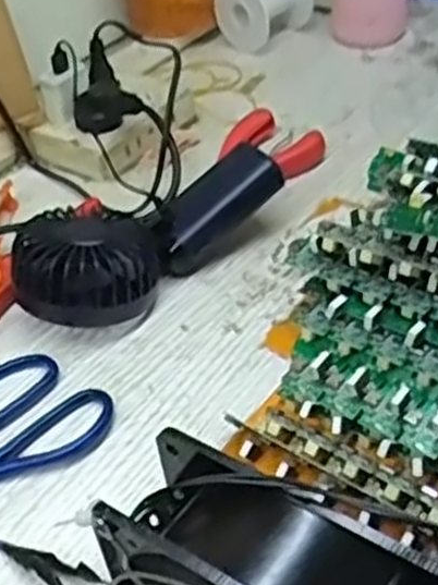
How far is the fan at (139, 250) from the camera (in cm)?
53.7
